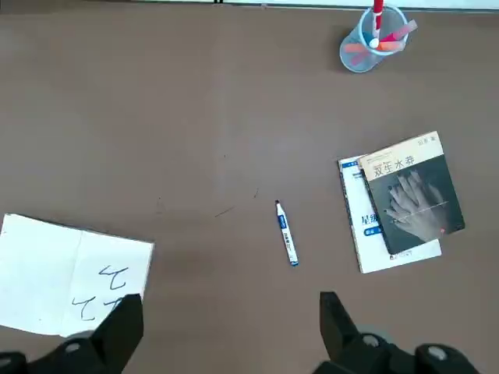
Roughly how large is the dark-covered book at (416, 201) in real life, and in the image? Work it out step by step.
Physical size ≈ 20.8 cm
Opposite edges: (397, 144), (429, 241)
Size in pixels = sqrt((429 - 397)^2 + (241 - 144)^2) = 102 px
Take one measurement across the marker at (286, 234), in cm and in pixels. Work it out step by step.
Physical size ≈ 13.7 cm
Opposite edges: (277, 200), (295, 266)
Size in pixels = sqrt((295 - 277)^2 + (266 - 200)^2) = 68 px
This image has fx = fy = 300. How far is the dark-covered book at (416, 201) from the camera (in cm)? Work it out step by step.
Depth = focal length * physical size / size in pixels = 300 * 20.8 / 102 = 61.2 cm
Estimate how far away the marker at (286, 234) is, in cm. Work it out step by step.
Depth = focal length * physical size / size in pixels = 300 * 13.7 / 68 = 60.4 cm
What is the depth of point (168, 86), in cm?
59.6
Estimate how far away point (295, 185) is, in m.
0.615
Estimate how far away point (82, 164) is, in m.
0.591
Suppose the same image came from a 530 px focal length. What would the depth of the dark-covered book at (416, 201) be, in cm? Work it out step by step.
Depth = focal length * physical size / size in pixels = 530 * 20.8 / 102 = 108.1 cm
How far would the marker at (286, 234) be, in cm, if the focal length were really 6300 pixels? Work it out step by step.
Depth = focal length * physical size / size in pixels = 6300 * 13.7 / 68 = 1269.3 cm
